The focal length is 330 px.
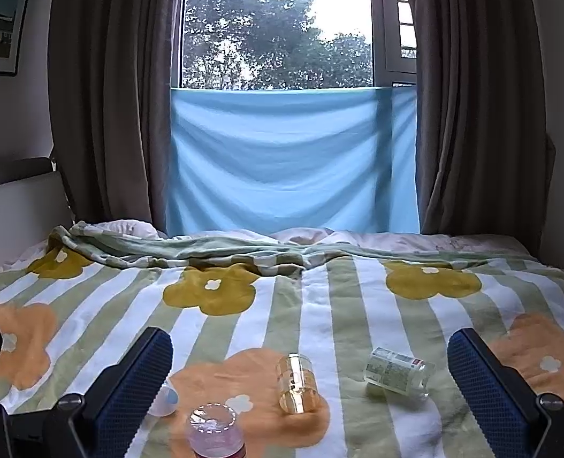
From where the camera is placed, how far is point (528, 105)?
965 mm

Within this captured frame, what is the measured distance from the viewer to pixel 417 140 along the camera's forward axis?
1175 millimetres

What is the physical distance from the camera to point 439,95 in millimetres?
1057

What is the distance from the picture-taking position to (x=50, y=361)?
52.0 centimetres

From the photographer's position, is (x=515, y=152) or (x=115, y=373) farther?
(x=515, y=152)

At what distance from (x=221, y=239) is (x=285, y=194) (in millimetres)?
450

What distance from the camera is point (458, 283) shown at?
2.302ft

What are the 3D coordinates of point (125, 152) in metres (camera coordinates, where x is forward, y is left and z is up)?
(1.153, 0.610, 0.296)

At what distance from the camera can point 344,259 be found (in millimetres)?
885

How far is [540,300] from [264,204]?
1.091 m

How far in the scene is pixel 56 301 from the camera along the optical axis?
0.675 meters

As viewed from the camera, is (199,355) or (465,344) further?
(199,355)

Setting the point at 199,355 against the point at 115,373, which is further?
the point at 199,355

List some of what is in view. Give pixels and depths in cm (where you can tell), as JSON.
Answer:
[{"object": "clear labelled cup", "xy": [397, 373]}, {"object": "blue cloth", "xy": [291, 161], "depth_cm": 134.4}]

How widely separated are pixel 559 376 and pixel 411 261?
21.10 inches

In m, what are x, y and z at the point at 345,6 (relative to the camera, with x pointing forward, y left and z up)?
(1.179, -0.257, 0.976)

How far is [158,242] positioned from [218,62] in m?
0.812

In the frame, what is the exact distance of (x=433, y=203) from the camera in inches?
45.42
